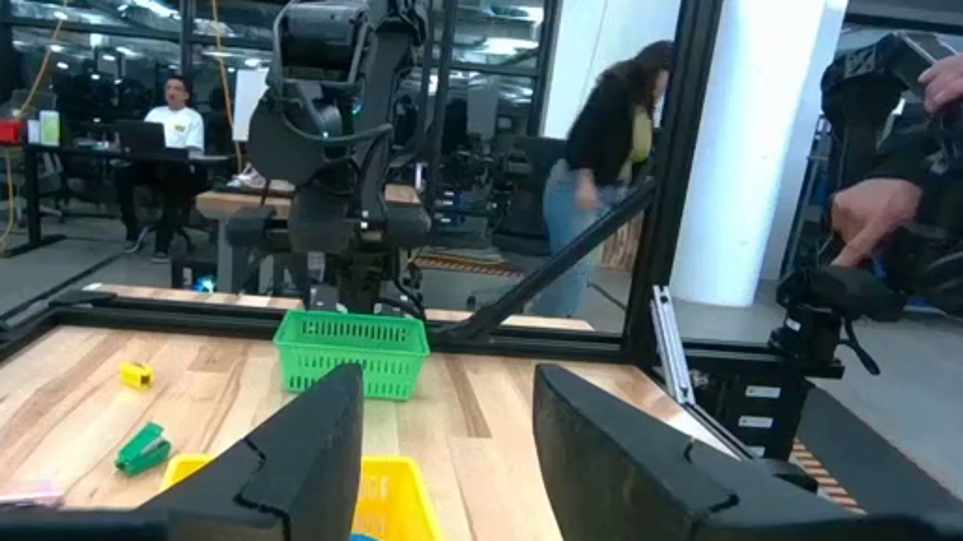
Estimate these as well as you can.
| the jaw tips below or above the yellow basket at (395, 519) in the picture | above |
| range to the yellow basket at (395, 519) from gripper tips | 30.7 centimeters |
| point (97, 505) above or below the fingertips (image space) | below |
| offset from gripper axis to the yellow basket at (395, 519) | left by 1.2 centimeters, down by 21.9 centimeters |
